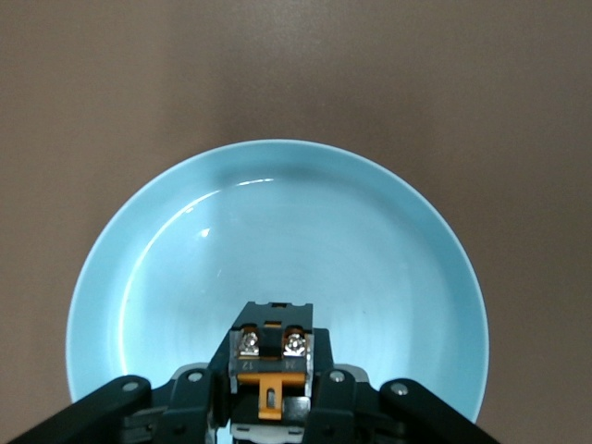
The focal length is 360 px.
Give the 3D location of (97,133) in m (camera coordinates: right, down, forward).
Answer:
(-0.099, -0.045, 0.175)

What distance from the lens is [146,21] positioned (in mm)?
173

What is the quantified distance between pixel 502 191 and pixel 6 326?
10.07 inches

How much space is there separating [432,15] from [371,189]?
0.09 meters

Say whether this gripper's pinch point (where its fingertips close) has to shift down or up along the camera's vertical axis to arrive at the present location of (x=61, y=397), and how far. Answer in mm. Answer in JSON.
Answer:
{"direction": "down", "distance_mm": 24}

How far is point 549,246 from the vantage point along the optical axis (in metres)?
0.18

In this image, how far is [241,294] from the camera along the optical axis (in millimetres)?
171

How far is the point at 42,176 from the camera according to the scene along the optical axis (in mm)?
175

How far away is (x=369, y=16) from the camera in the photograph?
174mm

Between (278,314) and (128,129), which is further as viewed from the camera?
(128,129)

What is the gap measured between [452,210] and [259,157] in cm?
9.8

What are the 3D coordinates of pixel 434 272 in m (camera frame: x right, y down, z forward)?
(0.063, 0.022, 0.166)

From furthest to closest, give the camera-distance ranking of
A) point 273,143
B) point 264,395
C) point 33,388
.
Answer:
point 33,388, point 273,143, point 264,395

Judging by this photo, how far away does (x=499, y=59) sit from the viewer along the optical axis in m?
0.17

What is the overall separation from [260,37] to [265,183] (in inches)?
2.86

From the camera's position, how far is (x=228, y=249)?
0.17m

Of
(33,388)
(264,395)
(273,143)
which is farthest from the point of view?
(33,388)

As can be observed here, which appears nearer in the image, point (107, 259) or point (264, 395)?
point (264, 395)

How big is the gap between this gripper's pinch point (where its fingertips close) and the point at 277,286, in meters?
0.03

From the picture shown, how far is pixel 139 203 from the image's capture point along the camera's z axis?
0.526 ft

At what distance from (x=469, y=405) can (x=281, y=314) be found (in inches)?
3.73

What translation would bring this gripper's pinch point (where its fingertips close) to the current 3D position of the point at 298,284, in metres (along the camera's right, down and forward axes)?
(0.010, -0.034, 0.007)

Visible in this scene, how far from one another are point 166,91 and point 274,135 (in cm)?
5.7

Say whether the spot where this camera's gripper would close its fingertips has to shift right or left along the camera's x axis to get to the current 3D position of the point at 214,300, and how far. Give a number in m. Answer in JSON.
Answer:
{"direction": "left", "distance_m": 0.030}

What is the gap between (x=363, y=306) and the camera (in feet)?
0.56

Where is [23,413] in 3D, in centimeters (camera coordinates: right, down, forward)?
(-13.8, 9.4, 17.8)
